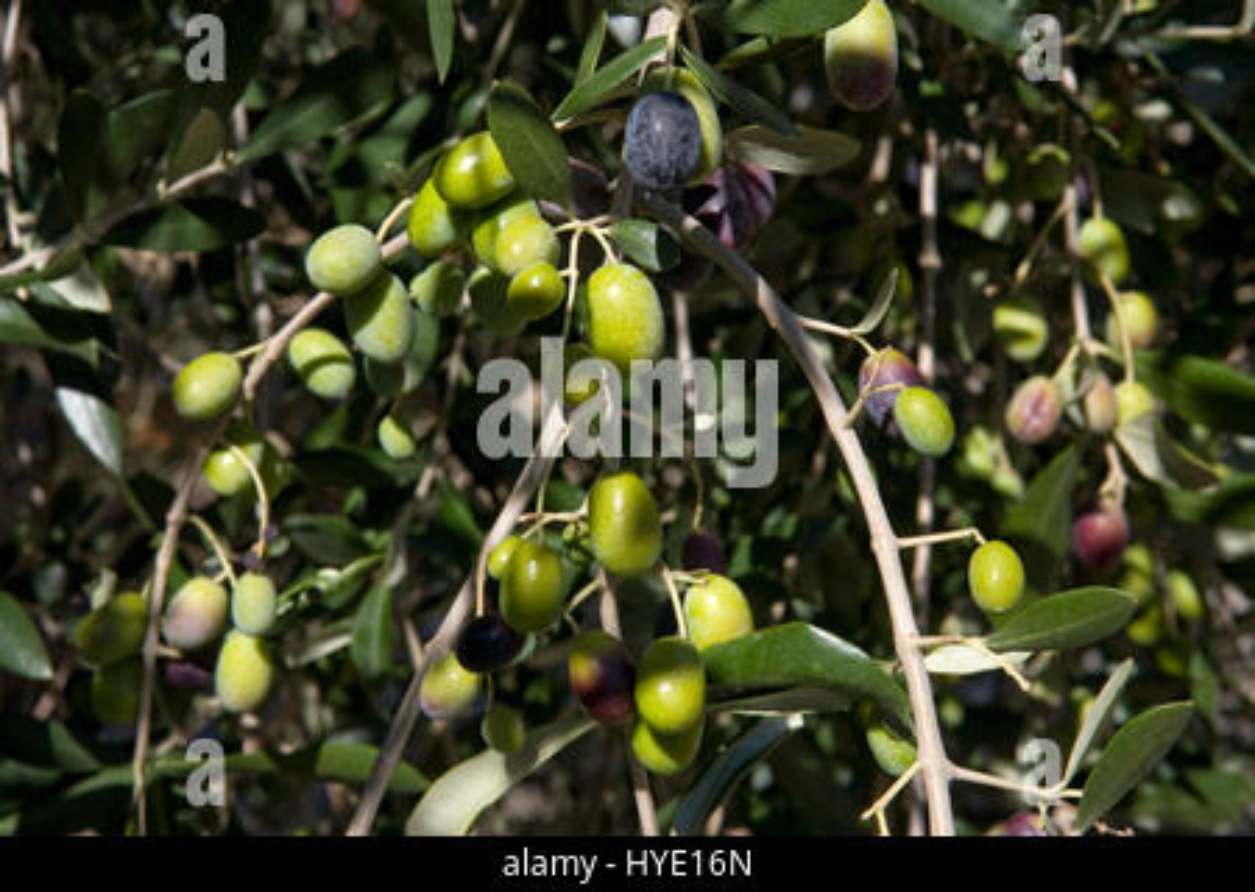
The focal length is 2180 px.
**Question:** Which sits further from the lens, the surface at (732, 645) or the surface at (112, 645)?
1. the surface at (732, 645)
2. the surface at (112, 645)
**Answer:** 2

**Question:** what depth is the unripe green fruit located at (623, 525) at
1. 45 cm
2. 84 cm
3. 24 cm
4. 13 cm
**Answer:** 1

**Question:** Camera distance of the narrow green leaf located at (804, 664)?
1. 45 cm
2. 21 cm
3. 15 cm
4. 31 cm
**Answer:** 1

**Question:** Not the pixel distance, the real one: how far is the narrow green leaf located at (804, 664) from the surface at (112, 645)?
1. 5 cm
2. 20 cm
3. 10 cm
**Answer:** 2

